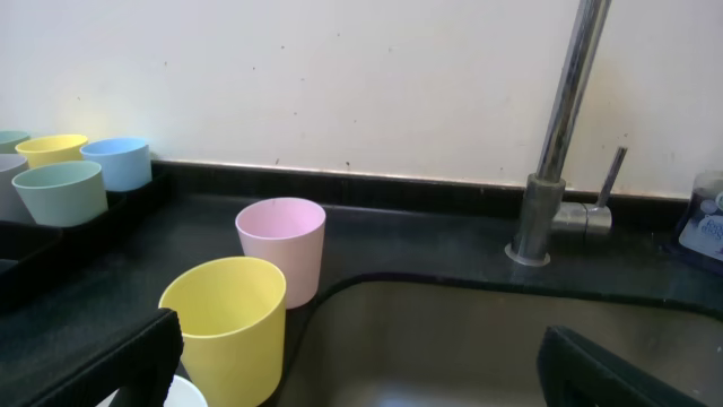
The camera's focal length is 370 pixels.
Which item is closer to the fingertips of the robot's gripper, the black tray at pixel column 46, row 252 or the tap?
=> tap
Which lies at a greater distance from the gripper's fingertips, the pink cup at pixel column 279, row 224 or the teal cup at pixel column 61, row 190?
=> teal cup
